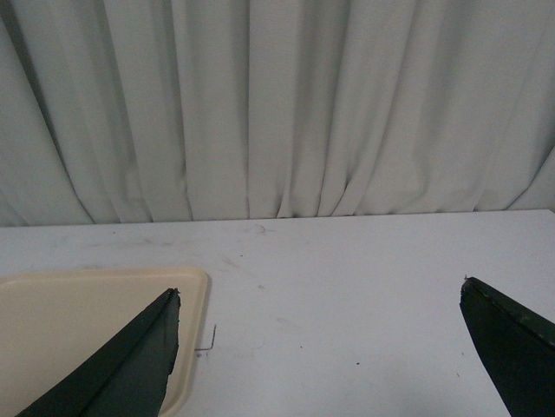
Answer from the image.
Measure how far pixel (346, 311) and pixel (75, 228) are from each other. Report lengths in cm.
approx 49.8 centimetres
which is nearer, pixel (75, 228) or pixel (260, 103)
Pixel (260, 103) is closest.
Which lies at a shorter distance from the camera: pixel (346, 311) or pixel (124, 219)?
Pixel (346, 311) is nearer the lens.
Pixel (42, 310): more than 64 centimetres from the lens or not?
no
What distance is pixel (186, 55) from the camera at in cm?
The depth is 44.3 centimetres.
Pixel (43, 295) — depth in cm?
It's roughly 47.1 centimetres from the lens.
